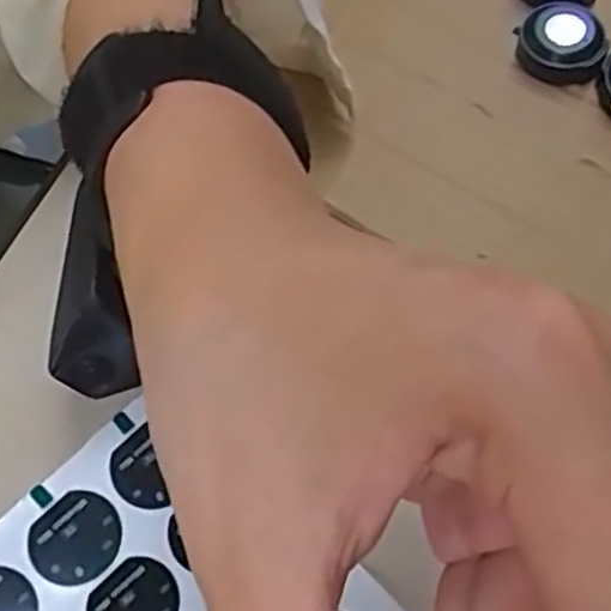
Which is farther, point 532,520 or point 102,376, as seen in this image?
point 102,376

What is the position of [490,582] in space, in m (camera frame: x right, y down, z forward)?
(0.030, 0.044, 0.133)

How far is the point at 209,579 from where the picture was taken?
0.130m

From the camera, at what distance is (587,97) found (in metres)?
0.281

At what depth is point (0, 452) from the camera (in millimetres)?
251

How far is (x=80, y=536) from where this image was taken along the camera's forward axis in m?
0.237

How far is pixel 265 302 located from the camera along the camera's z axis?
0.436 feet

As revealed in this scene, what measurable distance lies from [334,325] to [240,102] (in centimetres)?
8.4

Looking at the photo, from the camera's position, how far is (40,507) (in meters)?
0.238

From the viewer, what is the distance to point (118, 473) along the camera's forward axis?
0.791 ft

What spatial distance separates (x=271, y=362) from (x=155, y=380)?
3.0 cm

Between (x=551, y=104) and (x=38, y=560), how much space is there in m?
0.218

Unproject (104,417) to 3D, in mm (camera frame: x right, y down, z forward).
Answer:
(-58, 32, 245)

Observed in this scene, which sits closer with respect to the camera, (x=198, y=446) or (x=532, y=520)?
(x=532, y=520)

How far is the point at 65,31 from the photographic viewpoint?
241mm

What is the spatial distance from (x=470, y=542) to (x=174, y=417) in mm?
54

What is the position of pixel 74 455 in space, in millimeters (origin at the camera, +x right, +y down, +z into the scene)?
(-65, 43, 242)

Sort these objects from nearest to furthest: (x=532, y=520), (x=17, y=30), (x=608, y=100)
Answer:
(x=532, y=520) → (x=17, y=30) → (x=608, y=100)

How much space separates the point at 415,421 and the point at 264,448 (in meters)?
0.027

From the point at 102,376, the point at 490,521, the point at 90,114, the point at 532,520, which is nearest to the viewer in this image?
the point at 532,520

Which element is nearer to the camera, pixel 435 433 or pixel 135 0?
pixel 435 433

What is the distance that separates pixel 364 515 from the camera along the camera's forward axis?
124mm
